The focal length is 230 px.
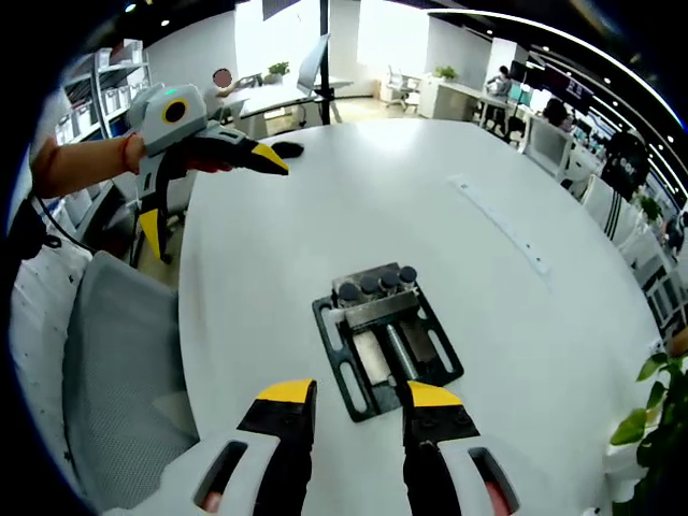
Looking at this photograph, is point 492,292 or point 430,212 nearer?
point 492,292

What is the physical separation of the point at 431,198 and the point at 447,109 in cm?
371.3

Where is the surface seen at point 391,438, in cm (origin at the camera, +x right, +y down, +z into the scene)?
(3.7, 16.6, 18.6)

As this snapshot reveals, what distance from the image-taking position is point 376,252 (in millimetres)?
326

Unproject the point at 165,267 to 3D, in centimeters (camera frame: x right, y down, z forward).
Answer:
(-128.6, -4.6, 115.2)

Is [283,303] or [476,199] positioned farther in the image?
[476,199]

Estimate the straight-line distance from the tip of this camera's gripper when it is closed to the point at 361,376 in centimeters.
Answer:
10.2

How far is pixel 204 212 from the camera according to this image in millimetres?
380

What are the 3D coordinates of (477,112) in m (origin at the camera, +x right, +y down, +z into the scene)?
(2.112, -2.778, 2.761)

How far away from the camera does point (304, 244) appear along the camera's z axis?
32.9 centimetres

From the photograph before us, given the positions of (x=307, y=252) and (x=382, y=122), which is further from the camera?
(x=382, y=122)

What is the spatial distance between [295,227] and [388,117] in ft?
11.098

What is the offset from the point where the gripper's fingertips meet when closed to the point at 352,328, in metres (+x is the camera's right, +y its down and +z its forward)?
(-0.007, -0.009, 0.092)

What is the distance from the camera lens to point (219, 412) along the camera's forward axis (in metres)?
0.188

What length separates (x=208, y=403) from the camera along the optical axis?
0.626 feet

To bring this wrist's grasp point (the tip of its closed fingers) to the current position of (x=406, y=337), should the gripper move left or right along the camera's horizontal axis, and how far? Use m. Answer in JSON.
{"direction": "right", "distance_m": 0.048}

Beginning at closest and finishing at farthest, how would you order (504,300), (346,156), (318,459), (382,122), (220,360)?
(318,459) < (220,360) < (504,300) < (346,156) < (382,122)

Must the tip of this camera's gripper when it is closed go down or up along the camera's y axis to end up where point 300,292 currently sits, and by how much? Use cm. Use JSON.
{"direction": "up", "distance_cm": 3.8}

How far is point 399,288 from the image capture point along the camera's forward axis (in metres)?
0.234

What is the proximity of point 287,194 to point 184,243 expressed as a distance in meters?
0.221

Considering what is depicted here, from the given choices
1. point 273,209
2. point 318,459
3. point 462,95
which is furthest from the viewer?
point 462,95

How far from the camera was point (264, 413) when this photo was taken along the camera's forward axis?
2.81 inches

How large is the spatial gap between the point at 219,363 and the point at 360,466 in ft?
0.634

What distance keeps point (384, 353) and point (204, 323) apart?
23.0 cm

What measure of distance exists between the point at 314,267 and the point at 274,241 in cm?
8.4

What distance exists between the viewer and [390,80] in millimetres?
2971

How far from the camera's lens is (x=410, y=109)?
128.38 inches
